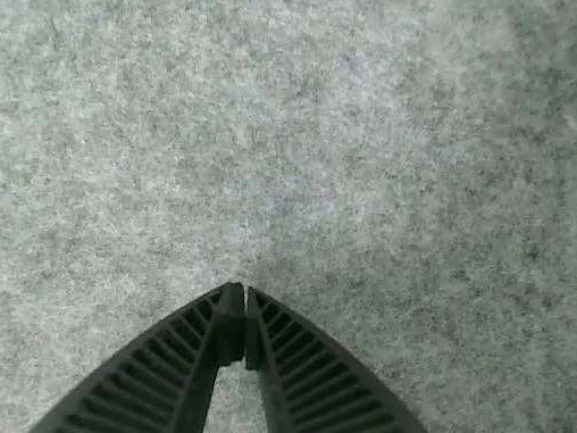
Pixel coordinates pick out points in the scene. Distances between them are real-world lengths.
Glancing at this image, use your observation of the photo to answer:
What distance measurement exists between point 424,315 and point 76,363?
9.1cm

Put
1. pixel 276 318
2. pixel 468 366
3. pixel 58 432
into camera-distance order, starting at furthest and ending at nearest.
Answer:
pixel 468 366, pixel 276 318, pixel 58 432

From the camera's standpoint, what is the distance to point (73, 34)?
14.1cm

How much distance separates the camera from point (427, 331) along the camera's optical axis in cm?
13.1

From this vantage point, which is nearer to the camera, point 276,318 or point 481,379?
point 276,318

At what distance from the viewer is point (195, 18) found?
0.464ft

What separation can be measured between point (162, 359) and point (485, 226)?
88 mm

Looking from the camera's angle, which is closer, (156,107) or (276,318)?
(276,318)

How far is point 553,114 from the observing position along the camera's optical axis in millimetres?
138

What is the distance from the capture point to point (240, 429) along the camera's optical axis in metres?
0.13

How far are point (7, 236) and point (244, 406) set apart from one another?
77 millimetres

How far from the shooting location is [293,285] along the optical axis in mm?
132

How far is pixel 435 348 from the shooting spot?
0.428 feet

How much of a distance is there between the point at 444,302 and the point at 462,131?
0.04 meters

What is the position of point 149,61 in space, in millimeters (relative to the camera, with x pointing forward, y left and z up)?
(141, 38, 43)

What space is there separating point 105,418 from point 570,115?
0.433 feet

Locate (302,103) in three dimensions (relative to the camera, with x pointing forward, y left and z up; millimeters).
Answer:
(138, -4, 30)

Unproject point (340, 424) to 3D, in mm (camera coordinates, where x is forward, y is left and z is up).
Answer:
(81, -8, -33)

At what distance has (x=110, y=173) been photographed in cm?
13.8

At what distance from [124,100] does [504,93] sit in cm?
10.3

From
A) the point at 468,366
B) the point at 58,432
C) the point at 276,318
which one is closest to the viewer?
the point at 58,432

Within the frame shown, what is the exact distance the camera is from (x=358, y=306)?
0.432ft

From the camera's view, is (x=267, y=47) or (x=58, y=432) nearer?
(x=58, y=432)
